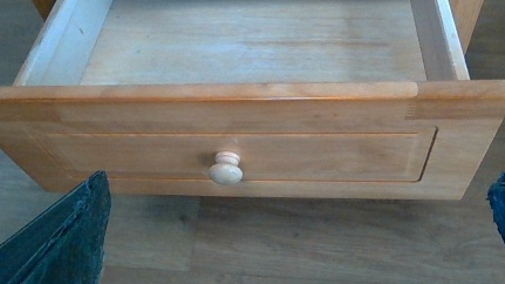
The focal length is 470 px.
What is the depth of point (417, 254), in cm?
60.7
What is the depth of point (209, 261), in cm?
63.4
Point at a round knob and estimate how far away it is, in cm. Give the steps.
Position in the image: (224, 173)
Endpoints: (225, 151), (225, 184)
Size in the image = 184 - 151 = 33 px
Physical size ~ 2.4 cm
Depth = focal length * physical size / size in the image = 470 * 2.4 / 33 = 34.2 cm
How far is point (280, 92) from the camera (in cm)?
29.5
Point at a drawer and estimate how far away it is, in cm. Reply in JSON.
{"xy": [299, 55], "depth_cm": 46.0}
